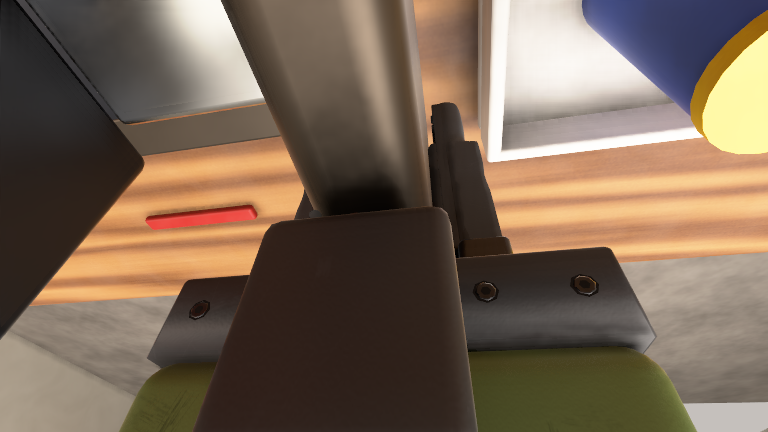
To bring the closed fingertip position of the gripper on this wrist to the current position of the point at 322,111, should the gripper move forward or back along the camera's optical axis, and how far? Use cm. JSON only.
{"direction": "back", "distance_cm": 10.1}

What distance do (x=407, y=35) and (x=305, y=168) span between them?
0.089ft

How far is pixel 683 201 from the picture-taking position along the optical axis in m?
0.357

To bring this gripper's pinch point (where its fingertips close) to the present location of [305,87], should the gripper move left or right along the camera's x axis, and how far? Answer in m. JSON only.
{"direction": "left", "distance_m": 0.018}

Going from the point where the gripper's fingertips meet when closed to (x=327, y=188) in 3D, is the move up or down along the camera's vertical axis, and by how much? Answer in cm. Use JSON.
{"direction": "down", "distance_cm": 2.9}

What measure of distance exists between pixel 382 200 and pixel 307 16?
0.032 m

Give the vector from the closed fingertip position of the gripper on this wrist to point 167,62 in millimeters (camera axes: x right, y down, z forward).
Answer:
(-111, -40, 16)

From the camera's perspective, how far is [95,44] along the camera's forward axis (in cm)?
16.6

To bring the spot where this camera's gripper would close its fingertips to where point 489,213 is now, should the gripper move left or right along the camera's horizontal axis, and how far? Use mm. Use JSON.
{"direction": "right", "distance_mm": 22}

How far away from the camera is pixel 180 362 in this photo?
7.2 centimetres

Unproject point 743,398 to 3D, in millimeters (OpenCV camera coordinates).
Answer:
(2893, 1468, 2846)

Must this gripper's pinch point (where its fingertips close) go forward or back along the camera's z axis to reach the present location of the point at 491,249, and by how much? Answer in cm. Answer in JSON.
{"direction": "back", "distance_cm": 7.0}

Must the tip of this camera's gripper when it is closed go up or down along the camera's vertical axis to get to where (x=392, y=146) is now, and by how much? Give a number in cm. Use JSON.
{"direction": "down", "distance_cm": 2.2}

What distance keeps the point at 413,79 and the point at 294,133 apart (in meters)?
0.021

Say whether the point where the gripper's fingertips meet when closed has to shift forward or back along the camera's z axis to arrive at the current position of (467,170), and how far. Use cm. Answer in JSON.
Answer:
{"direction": "back", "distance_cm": 4.6}

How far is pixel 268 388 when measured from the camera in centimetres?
4.0

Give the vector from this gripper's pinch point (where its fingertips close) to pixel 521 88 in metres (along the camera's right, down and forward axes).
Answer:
(0.096, -0.061, 0.108)

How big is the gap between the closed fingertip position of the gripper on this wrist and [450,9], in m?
0.145

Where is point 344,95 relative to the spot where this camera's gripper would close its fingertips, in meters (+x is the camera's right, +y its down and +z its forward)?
(-0.012, 0.016, -0.103)

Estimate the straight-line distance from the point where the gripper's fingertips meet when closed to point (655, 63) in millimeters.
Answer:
119
